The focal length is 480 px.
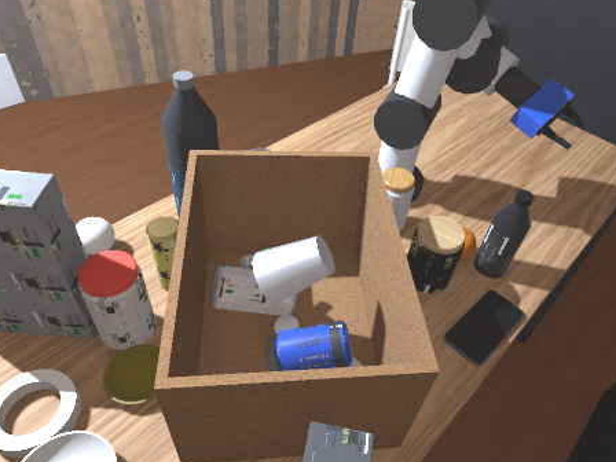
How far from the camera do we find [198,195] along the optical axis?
774 mm

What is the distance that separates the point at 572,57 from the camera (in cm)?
124.3

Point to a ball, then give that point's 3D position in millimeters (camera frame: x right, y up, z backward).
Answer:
[95, 234], at (-364, -6, -848)

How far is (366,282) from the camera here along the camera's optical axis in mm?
827

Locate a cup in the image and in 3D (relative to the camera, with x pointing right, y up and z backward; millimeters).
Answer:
[292,267], at (-21, -50, -658)

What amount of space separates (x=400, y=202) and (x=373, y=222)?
160 millimetres

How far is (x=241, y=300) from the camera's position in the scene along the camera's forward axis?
2.368ft

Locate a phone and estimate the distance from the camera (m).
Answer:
(483, 327), 0.815 m

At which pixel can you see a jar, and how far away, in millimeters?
(435, 253), 797 millimeters

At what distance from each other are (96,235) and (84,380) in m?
0.248

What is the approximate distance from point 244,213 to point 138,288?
9.30 inches

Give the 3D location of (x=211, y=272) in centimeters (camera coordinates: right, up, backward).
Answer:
(-17.3, -7.6, -87.3)

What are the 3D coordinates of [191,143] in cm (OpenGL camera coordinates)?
(-18.5, 14.0, -78.4)

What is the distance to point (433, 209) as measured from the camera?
3.399ft

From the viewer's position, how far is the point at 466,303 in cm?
86.1

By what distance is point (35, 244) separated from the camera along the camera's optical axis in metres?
0.617

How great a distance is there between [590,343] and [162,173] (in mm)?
2089

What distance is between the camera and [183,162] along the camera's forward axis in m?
0.811
